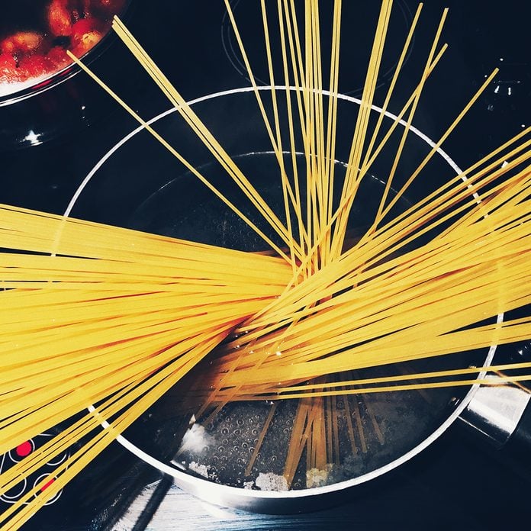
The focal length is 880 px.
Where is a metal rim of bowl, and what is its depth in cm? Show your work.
Pixel: (255, 494)
Edge pixels: (249, 88), (292, 497)
Size in pixels = sqrt((292 - 249)^2 + (497 - 88)^2) = 411 px
Physical size: about 22.0 cm
Depth = focal length * physical size / size in pixels = 880 * 22.0 / 411 = 47.1 cm
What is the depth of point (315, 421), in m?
0.526
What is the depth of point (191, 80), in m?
0.679
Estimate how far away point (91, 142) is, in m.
0.651
